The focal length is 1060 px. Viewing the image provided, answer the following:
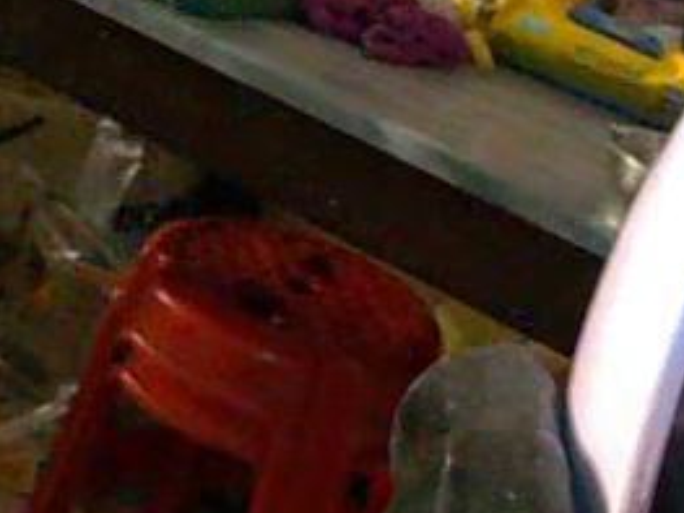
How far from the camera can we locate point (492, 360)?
0.084 m

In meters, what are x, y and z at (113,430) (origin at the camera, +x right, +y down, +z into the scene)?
(-0.220, 0.170, 1.036)

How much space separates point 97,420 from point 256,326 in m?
0.209

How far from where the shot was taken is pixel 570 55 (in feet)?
3.019

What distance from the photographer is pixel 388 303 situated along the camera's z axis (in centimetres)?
101.6

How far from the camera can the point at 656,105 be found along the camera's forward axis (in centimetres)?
90.7

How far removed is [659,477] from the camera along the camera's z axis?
6.6cm

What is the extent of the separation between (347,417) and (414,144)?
345 millimetres

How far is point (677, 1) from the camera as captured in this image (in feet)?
3.557

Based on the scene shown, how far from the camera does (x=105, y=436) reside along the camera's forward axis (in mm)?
1039

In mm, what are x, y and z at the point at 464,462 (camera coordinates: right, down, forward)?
(8, 14, 68)

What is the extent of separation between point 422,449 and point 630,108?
2.946ft

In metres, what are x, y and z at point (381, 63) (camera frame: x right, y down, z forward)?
(0.031, -0.143, 0.795)

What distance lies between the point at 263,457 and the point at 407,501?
0.861 meters

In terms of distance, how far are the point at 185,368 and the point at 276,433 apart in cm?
9.9

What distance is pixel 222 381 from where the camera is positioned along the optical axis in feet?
2.998

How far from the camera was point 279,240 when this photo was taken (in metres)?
1.074
